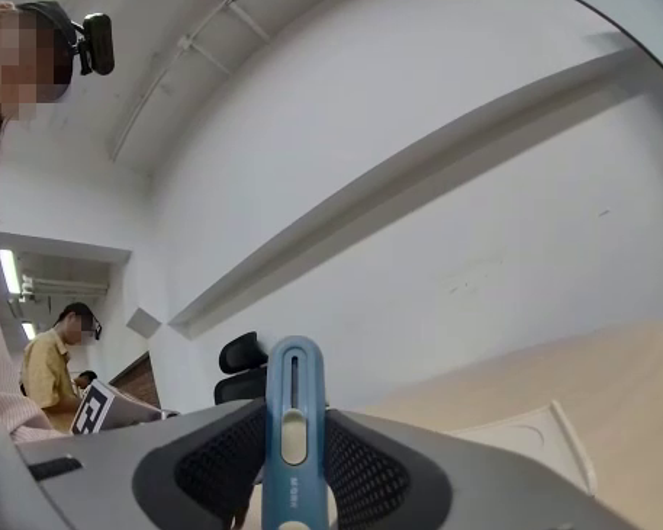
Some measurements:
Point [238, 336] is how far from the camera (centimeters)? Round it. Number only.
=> 112
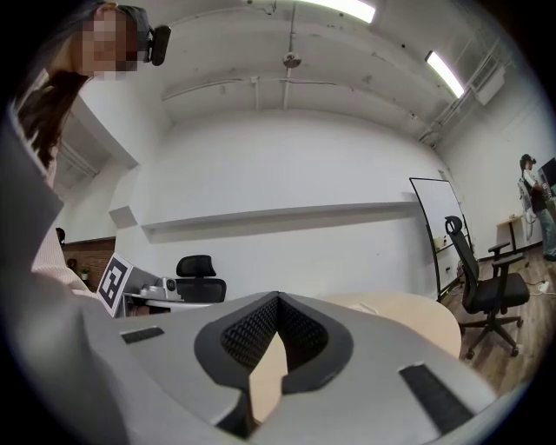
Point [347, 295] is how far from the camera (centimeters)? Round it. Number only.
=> 87
